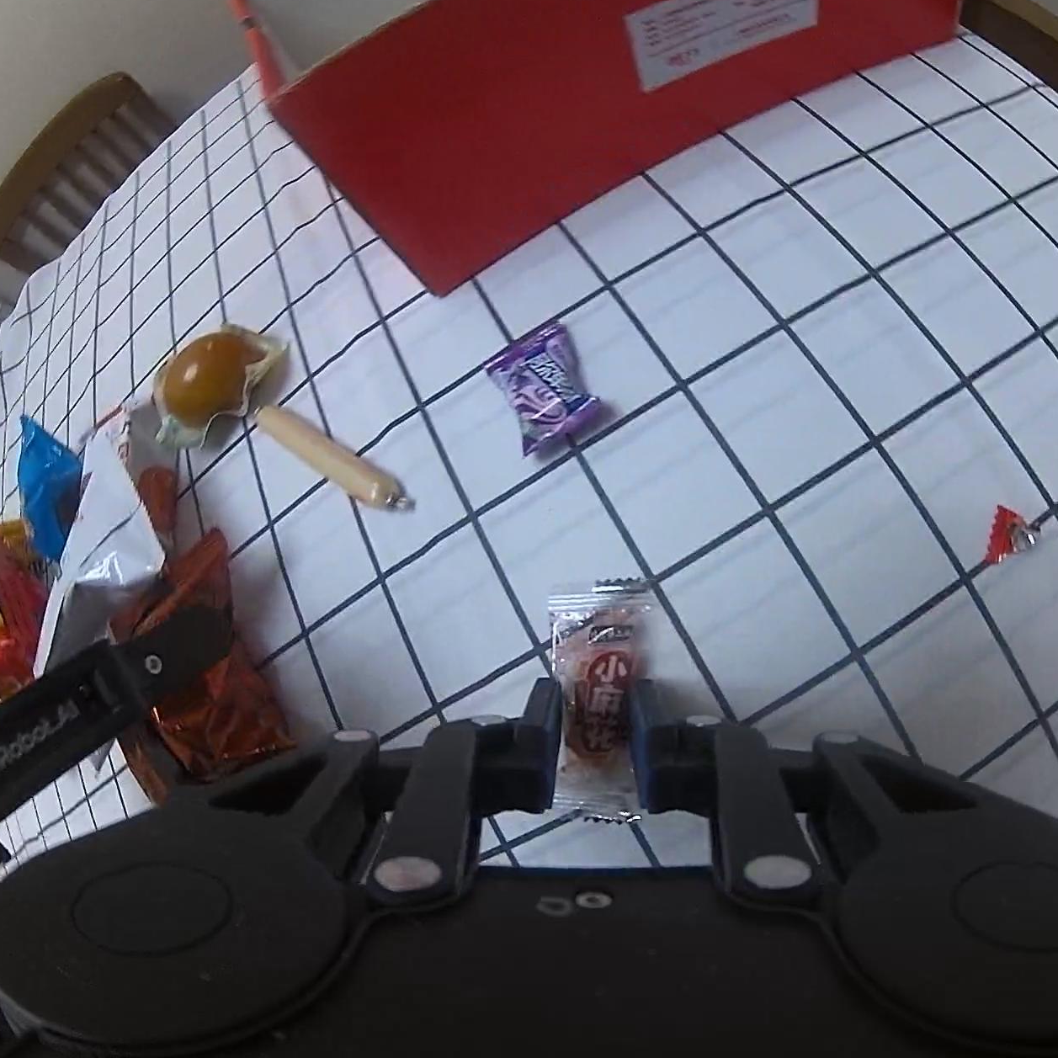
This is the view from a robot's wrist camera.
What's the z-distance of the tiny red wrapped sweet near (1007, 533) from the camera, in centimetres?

15.0

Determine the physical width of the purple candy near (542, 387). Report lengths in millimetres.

25

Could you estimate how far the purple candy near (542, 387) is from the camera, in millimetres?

185

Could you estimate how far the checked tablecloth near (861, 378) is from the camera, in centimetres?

17.1

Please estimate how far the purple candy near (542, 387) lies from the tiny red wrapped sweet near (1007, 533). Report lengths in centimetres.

14.4

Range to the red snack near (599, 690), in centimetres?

15.0

